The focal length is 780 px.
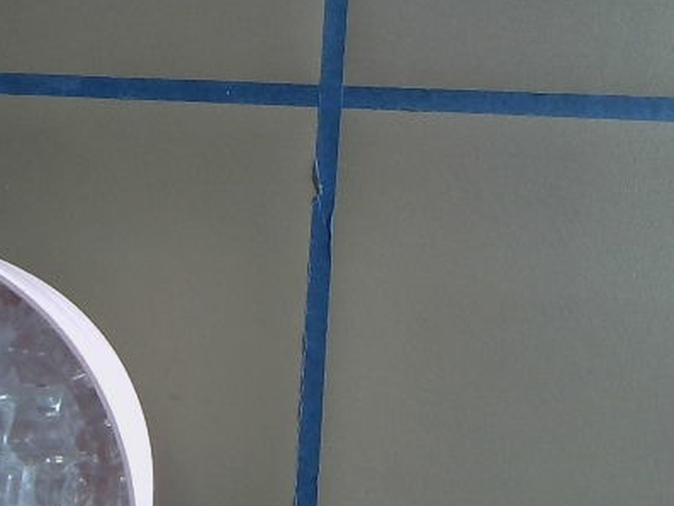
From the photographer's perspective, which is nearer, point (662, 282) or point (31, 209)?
point (662, 282)

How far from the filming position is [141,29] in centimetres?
35.1

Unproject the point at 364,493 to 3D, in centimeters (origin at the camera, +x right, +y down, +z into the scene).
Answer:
(1.2, 10.6, 35.6)

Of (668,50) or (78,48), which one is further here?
(78,48)

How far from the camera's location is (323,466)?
0.357m

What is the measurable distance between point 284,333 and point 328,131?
0.304 ft

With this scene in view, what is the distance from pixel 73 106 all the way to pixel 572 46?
0.225 metres

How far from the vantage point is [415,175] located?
0.345 m

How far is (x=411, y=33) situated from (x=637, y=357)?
6.68 inches

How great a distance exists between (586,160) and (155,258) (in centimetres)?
19.6

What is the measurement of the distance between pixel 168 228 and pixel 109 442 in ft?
0.316

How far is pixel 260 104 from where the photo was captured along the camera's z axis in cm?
34.9

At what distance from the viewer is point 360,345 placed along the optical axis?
13.85 inches

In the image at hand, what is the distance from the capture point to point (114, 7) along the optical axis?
352 millimetres

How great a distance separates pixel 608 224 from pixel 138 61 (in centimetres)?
22.1

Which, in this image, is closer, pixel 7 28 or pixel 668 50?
pixel 668 50

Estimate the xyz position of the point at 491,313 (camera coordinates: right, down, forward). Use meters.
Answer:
(0.067, 0.026, 0.346)

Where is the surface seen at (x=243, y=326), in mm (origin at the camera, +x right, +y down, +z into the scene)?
(-42, 33, 356)

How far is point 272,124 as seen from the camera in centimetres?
34.9

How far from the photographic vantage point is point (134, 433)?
0.283 metres

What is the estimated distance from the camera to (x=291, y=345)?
355 millimetres
